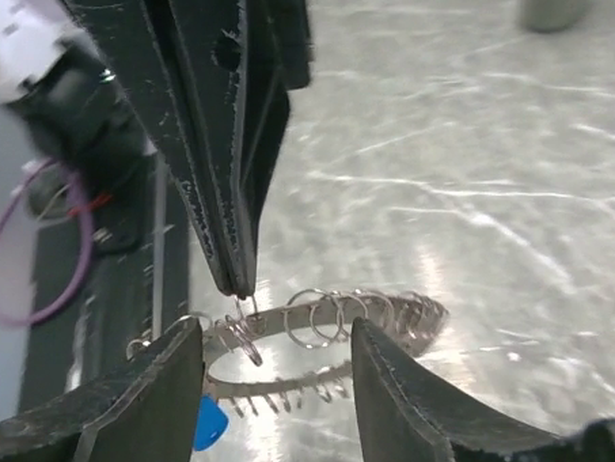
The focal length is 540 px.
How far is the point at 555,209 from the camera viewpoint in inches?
17.82

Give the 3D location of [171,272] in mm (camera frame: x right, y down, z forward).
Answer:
(-127, 39, 493)

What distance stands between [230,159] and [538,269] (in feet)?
1.12

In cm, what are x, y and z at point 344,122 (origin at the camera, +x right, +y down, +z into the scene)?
(3.6, -10.8, 54.6)

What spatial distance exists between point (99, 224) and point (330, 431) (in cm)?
30.3

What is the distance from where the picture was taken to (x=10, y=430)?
7.1cm

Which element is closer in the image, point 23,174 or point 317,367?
point 317,367

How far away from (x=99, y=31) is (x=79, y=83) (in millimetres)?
338

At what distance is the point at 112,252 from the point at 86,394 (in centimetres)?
44.4

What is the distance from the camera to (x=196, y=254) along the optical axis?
498 millimetres

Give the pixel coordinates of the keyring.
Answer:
(325, 314)

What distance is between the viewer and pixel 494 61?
0.55m

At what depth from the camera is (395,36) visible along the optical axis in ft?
1.96

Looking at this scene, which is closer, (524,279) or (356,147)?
(524,279)

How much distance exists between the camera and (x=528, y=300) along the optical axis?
0.42 metres

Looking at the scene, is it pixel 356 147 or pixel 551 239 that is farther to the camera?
pixel 356 147

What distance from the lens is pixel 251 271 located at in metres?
0.18

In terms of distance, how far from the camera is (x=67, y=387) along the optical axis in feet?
1.46
